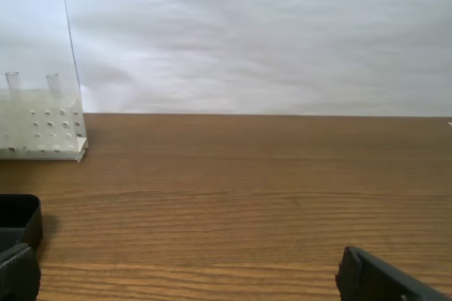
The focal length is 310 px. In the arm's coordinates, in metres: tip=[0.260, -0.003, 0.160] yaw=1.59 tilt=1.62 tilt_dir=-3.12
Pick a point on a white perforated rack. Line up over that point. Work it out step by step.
White perforated rack: at (18, 131)
Where the gripper would land: below the image
Gap right in the image ≈ -0.267 m
Gap up in the image ≈ 0.322 m
Image right, in the arm's axes = (cos(yaw), sin(yaw)) = (cos(1.59), sin(1.59)) = (-0.019, 1.000)
Image up, in the arm's axes = (-sin(yaw), cos(yaw)) = (-1.000, -0.019)
Move = gap right * image right + gap up * image up = -0.267 * (-0.019, 1.000) + 0.322 * (-1.000, -0.019) = (-0.317, -0.273) m
Target = tip + move = (0.260, -0.003) + (-0.317, -0.273) = (-0.057, -0.276) m
Distance to move = sqrt((-0.317)^2 + (-0.273)^2) = 0.418 m
Lined up to begin with (within 0.02 m)? 0.418 >= 0.02, so no
